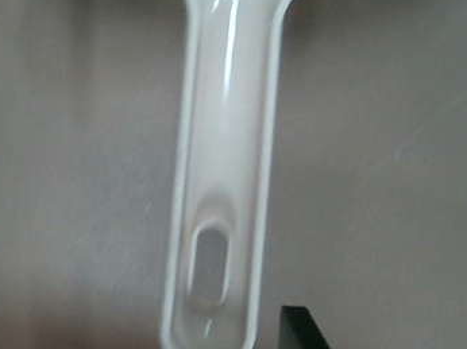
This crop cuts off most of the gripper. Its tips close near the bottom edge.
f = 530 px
Q1. Estimate the left/right move needed to align the gripper with the handle at (236, 11). Report lengths in inches. Answer in a sentence.
A1. The TCP must translate sideways to align with the handle at (236, 11), by 1.4 in to the right.

Q2. So how far away from us is the handle at (236, 11) in this picture? Report lengths in inches. Answer in a sentence.
A2. Measured from the camera, the handle at (236, 11) is 6.7 in away.

Q3. Please tell me if, in the camera image, the end effector must shift up or down to be aimed at the handle at (236, 11). Answer in a sentence.
A3. In the gripper's camera frame, the direction toward the handle at (236, 11) is up.

